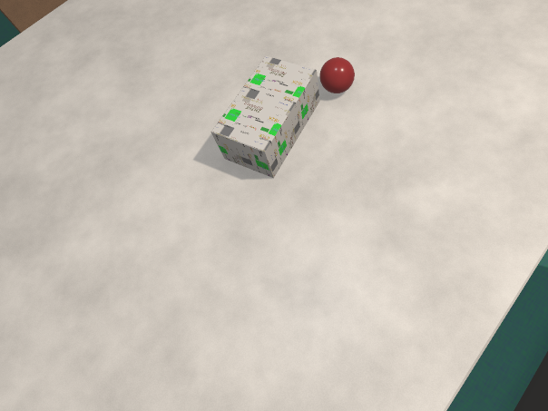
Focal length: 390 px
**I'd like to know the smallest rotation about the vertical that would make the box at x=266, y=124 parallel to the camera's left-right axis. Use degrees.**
~61°

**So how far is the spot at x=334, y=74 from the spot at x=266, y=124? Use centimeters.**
~10.4 cm

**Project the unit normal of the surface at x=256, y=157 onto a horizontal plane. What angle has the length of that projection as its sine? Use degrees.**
~90°

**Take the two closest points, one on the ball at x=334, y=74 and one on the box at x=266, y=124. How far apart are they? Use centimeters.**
~0.9 cm

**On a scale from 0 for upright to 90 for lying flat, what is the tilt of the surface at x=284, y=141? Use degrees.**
~0°

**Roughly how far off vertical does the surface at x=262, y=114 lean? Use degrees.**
~90°

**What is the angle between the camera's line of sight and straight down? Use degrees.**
~28°

